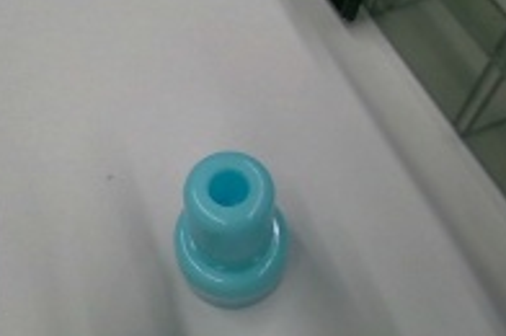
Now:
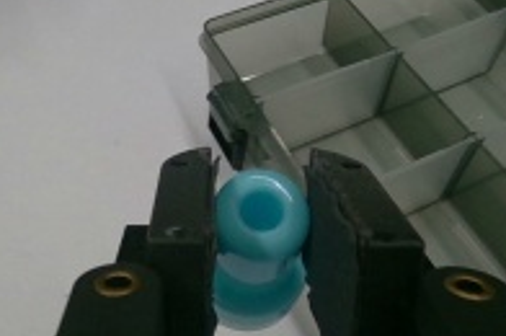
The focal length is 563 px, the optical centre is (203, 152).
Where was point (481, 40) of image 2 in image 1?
out of view
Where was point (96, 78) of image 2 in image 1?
out of view
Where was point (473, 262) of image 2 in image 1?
out of view
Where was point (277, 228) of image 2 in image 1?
moved
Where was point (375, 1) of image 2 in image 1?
out of view
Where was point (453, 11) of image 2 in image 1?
out of view
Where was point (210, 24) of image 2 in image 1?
out of view
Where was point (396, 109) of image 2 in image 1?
out of view
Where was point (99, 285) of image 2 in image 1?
on the gripper
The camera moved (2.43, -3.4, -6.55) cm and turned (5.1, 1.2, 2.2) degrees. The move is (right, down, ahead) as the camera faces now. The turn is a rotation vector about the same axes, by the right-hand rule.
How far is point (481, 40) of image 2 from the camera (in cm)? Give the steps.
Same point in image 1: out of view, so can't triangulate
Estimated depth ≈ 24.5 cm
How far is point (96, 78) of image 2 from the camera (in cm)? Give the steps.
Same point in image 1: out of view, so can't triangulate
Estimated depth ≈ 28.3 cm
